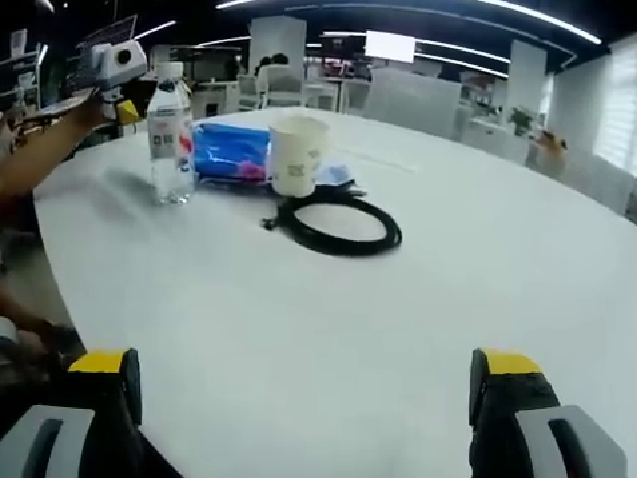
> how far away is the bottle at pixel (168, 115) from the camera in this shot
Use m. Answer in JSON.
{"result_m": 0.29}
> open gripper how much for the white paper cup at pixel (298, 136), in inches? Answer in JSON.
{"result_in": 2}
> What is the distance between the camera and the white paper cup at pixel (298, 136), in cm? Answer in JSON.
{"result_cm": 29}
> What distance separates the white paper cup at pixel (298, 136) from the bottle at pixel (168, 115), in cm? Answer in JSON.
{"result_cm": 16}
